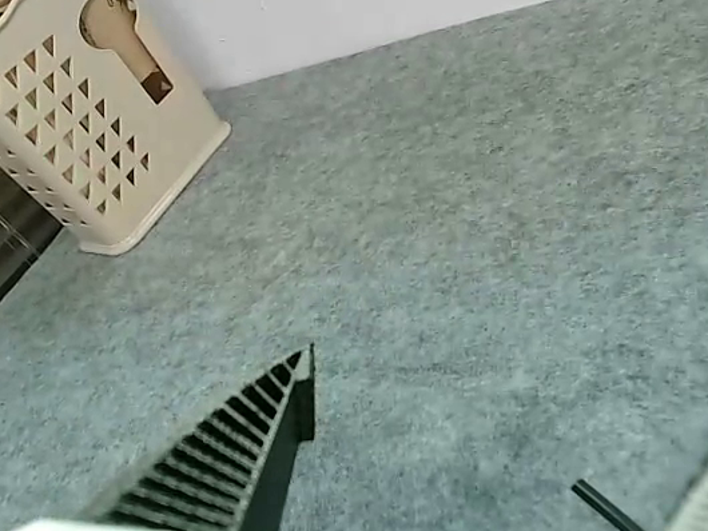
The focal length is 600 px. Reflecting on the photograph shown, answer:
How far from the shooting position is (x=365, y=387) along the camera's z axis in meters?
0.241

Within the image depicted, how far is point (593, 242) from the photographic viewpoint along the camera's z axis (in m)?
0.242

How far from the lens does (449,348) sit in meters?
0.236

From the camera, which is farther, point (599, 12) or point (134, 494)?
point (599, 12)

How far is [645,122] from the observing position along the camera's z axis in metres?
0.278

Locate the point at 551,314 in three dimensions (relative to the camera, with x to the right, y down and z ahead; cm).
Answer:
(7.4, 1.8, 22.7)

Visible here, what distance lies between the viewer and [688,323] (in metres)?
0.202

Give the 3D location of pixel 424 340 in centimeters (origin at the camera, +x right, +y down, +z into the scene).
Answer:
(2.8, 3.1, 24.4)

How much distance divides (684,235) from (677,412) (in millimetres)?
74

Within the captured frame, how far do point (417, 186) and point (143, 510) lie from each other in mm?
256

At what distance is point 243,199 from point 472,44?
0.181 metres

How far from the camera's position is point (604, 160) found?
0.891ft

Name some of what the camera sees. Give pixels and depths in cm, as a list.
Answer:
- cream basket (76, 110): 37.3 cm
- pale wall (450, 2): 42.3 cm

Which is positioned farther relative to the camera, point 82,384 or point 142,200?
point 142,200

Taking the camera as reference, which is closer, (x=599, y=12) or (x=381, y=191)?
(x=381, y=191)

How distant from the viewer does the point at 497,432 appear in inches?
8.02

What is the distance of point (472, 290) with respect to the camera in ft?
0.825

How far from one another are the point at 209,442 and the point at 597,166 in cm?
23.1
